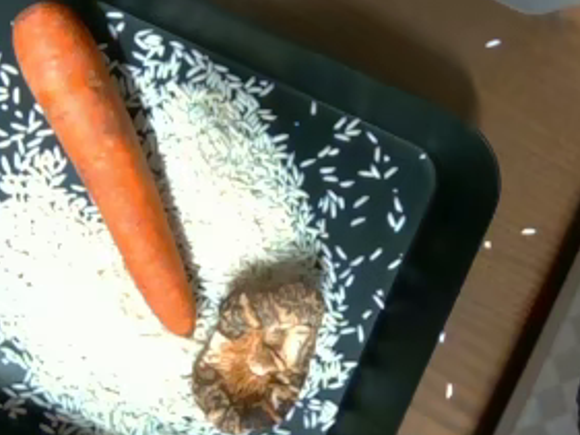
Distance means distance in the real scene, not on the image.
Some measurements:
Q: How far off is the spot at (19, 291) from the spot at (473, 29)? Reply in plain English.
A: As the crow flies, the spot at (473, 29) to the spot at (19, 291) is 8.5in.
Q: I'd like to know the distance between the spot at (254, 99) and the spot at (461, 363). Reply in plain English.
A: The estimated distance from the spot at (461, 363) to the spot at (254, 99) is 5.6in.
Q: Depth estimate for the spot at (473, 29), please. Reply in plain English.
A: From the lens, the spot at (473, 29) is about 11.1in away.
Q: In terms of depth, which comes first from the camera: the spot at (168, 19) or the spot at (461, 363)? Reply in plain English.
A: Comparing how far the spot at (168, 19) and the spot at (461, 363) are from the camera, the nearer is the spot at (168, 19).
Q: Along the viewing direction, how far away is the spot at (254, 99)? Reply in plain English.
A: By my estimate, the spot at (254, 99) is 10.6in from the camera.
